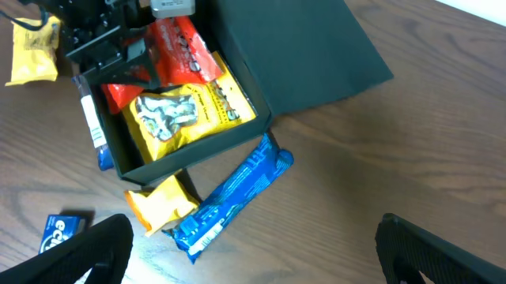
Suppose a haze effect is added that grows stronger toward the bottom of the picture; which of the small yellow packet at column 162, row 206 or the red packet at column 186, row 65 looks hazier? The small yellow packet
Would sliding the red packet at column 186, row 65 rightward in the image start closing the horizontal gap to the blue packet at column 269, row 161? Yes
If the blue packet at column 269, row 161 were moved halfway toward the red packet at column 186, row 65, would it then be left of the red packet at column 186, row 65 in the camera's view? No
If someone accidentally deleted half the image and the small yellow packet at column 162, row 206 vanished, which half went, left or right? Left
